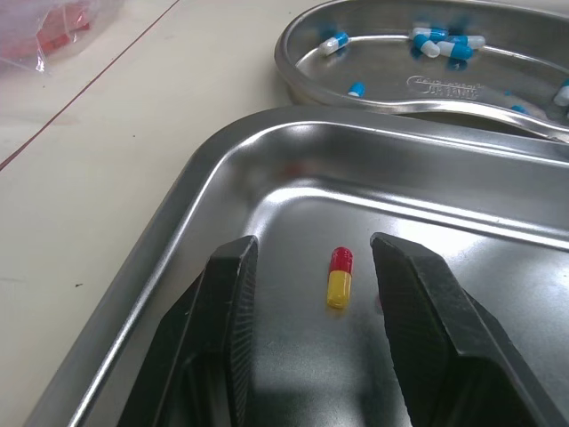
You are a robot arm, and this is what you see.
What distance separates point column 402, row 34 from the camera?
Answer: About 22.0 cm from the camera.
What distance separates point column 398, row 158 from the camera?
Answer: About 13.2 cm from the camera.
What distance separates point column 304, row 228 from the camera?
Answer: About 13.0 cm from the camera.
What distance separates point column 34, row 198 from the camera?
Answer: About 14.0 cm from the camera.
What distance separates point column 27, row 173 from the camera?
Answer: About 15.0 cm from the camera.
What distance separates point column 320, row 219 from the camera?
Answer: About 13.3 cm from the camera.
